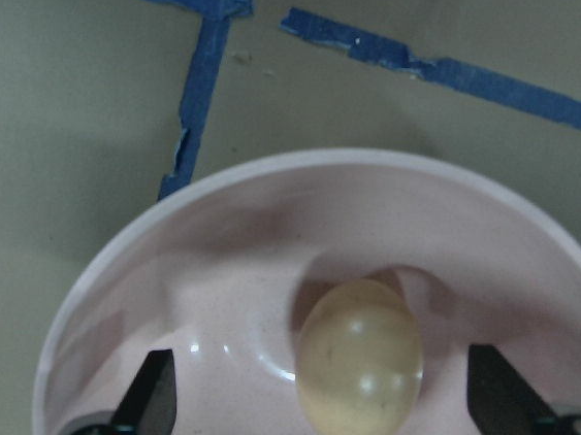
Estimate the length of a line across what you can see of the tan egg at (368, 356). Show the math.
Actual size: about 4.1 cm
Edges: (296, 356), (423, 356)
Size in pixels = 423 - 296 = 127 px
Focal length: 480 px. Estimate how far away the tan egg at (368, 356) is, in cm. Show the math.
Depth = focal length * actual size / size in pixels = 480 * 4.1 / 127 = 15.5 cm
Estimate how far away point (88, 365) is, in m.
0.14
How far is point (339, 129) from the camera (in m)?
0.17
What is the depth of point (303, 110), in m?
0.17
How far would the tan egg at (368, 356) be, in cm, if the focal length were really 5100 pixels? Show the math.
Depth = focal length * actual size / size in pixels = 5100 * 4.1 / 127 = 164.6 cm
